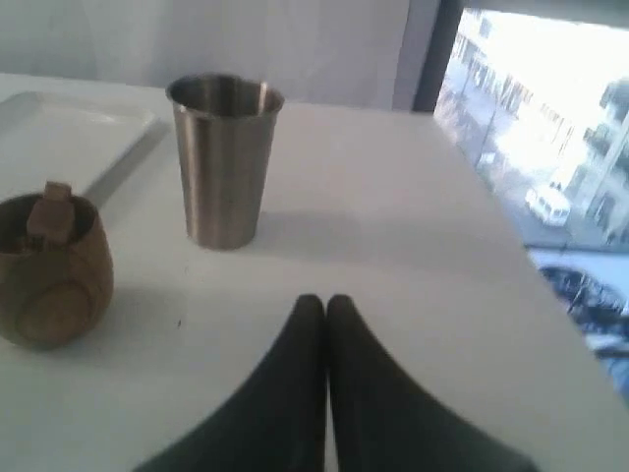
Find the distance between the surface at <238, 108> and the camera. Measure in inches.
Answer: about 16.4 inches
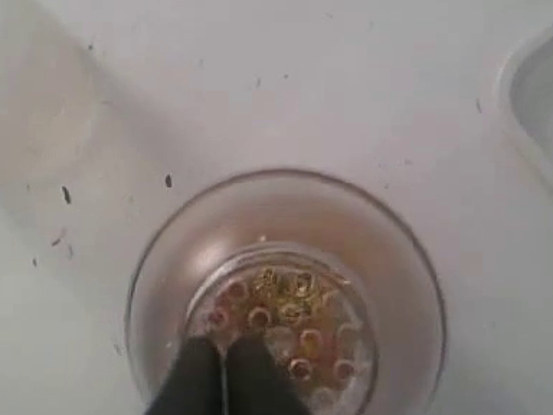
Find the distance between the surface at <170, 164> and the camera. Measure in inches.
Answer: about 13.9 inches
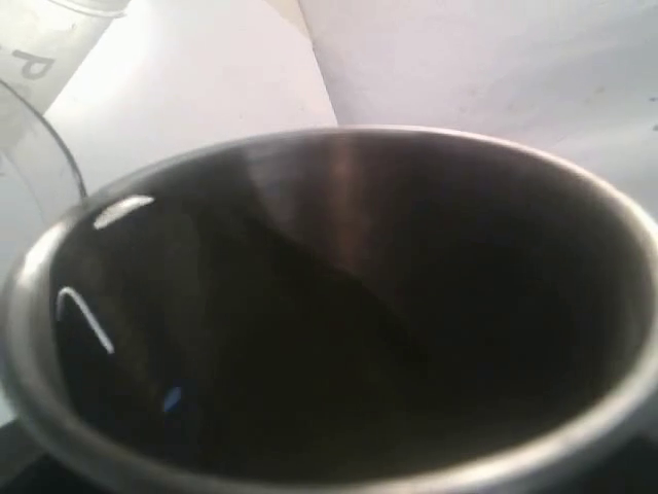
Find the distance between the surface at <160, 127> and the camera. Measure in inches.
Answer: about 19.0 inches
